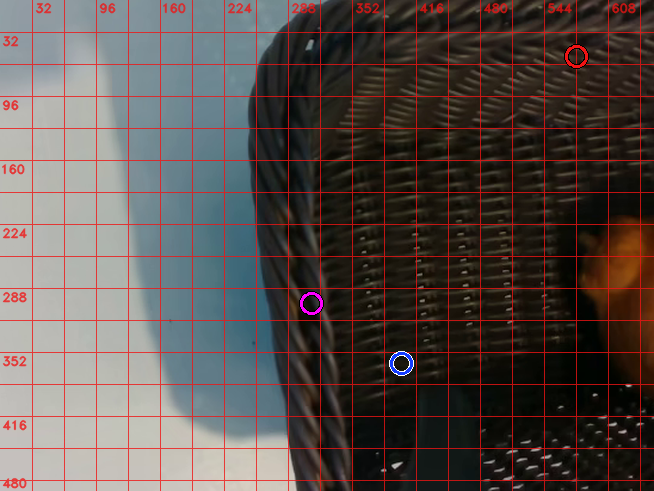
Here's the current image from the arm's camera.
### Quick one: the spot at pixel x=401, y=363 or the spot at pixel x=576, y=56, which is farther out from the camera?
The spot at pixel x=401, y=363

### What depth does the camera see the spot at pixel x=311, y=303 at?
160 millimetres

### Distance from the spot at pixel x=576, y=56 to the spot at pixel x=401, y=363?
127 millimetres

